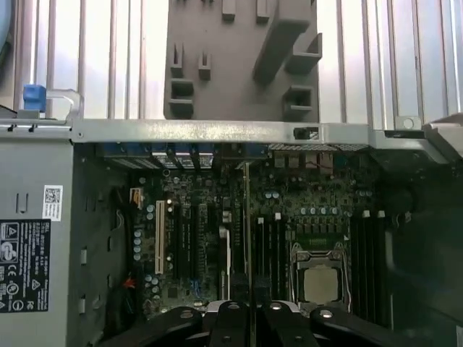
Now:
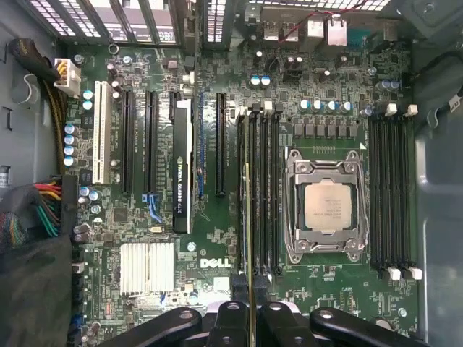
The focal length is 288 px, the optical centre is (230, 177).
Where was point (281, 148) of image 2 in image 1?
[287, 241]
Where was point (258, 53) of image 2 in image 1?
[270, 176]
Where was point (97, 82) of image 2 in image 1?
[157, 201]
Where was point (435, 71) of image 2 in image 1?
[396, 188]
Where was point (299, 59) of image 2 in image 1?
[299, 179]
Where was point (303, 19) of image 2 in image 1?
[302, 152]
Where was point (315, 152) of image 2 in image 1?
[311, 244]
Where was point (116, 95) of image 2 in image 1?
[170, 209]
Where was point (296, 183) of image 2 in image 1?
[298, 268]
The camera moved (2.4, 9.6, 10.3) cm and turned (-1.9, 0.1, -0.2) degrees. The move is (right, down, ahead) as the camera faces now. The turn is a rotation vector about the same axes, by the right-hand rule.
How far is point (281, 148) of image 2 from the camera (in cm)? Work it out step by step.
In image 1: (287, 241)
Lens distortion: small
Without the rotation = (287, 241) rotated by (1.9, -0.1, 0.2) degrees = (286, 231)
Shift in y = 231 − 148 = 83 px
Pixels from centre = 231 − 177 = 54 px
Depth = (focal length × move down − pixels from centre × move ahead) / shift = (288 × 9.6 − 54 × 10.3) / 83 = (2764.8 − 556.2) / 83 = 2208.6 / 83 = 26.6 cm
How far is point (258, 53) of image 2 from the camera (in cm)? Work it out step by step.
In image 1: (270, 176)
Lens distortion: small
Without the rotation = (270, 176) rotated by (1.9, -0.1, 0.2) degrees = (270, 167)
Shift in y = 167 − 53 = 114 px
Pixels from centre = 167 − 177 = -10 px
Depth = (focal length × move down − pixels from centre × move ahead) / shift = (288 × 9.6 − (-10) × 10.3) / 114 = (2764.8 − (-103)) / 114 = 2867.8 / 114 = 25.2 cm
